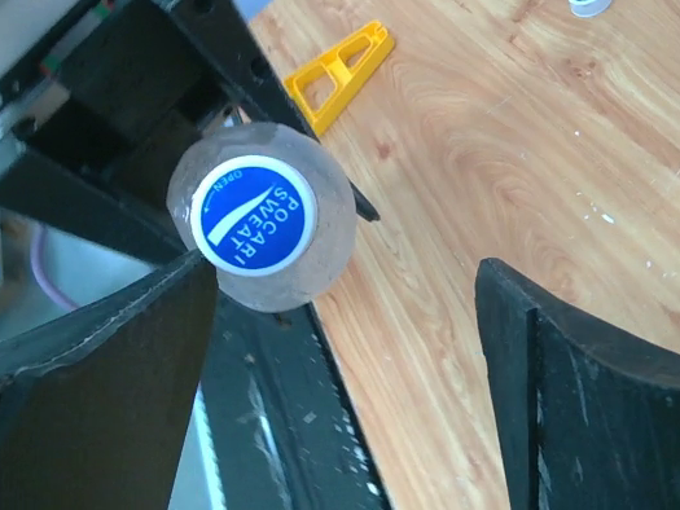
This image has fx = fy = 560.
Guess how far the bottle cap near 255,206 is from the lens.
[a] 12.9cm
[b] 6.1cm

a

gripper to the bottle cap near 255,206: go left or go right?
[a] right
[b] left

b

